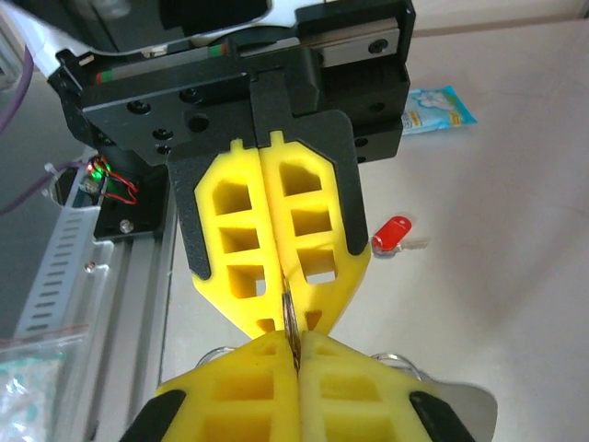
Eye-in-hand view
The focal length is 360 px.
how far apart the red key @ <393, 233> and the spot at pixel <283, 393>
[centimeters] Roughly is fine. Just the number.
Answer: 30
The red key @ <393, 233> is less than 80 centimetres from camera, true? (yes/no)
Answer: yes
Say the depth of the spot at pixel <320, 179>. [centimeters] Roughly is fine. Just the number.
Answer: 10
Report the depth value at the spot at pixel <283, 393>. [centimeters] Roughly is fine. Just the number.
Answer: 6
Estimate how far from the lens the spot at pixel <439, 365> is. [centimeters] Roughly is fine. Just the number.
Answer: 27
